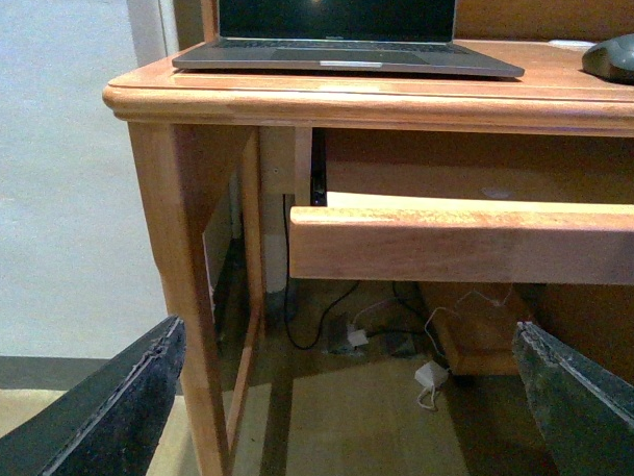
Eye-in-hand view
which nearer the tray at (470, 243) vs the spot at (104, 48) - the tray at (470, 243)
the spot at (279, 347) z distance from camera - 1.12 meters
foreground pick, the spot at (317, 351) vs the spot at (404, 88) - the spot at (404, 88)
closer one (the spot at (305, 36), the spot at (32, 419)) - the spot at (32, 419)
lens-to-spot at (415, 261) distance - 0.26 meters
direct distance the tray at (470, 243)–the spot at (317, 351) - 0.92 meters
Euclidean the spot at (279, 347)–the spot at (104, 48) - 0.80 meters
